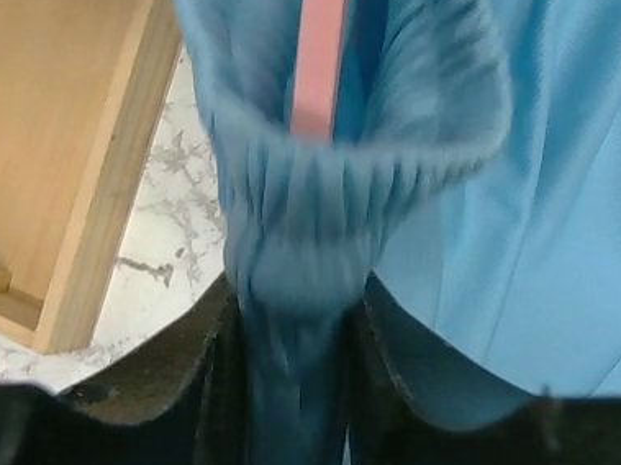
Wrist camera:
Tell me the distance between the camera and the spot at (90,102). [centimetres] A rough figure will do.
53 cm

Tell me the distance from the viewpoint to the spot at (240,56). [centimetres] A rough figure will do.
11 cm

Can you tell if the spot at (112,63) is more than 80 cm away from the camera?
No

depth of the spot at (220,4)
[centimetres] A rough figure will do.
11 cm

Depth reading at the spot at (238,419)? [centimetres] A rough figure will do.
11 cm

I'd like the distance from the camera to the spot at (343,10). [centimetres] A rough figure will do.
11 cm

